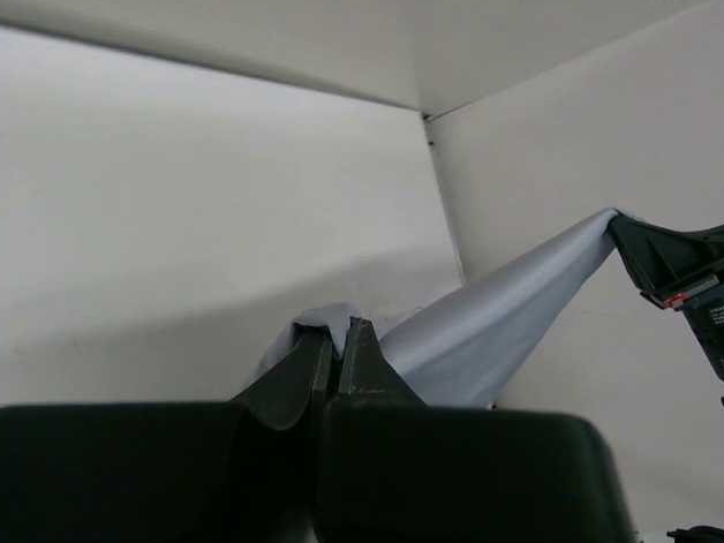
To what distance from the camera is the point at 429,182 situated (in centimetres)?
95.1

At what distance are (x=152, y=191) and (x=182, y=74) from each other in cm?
16.9

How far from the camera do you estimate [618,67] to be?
2.576 feet

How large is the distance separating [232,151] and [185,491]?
617 millimetres

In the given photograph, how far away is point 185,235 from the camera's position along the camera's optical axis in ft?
1.74

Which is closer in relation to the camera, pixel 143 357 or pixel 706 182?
pixel 143 357

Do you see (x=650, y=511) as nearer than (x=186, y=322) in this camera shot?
No

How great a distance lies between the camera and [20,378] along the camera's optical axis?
392 millimetres

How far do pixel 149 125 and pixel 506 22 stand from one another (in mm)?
506

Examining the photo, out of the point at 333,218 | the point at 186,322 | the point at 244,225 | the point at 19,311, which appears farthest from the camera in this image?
the point at 333,218

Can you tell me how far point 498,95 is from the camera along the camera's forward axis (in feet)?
3.06

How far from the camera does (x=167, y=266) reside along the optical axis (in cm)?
50.8

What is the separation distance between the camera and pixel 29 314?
1.330 ft

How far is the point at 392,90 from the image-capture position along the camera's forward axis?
32.25 inches

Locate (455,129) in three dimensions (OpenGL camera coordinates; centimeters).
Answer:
(20.7, 31.3, -100.4)

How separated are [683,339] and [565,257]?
1.895ft

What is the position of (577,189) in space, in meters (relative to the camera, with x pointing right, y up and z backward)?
(0.407, 0.155, -0.857)
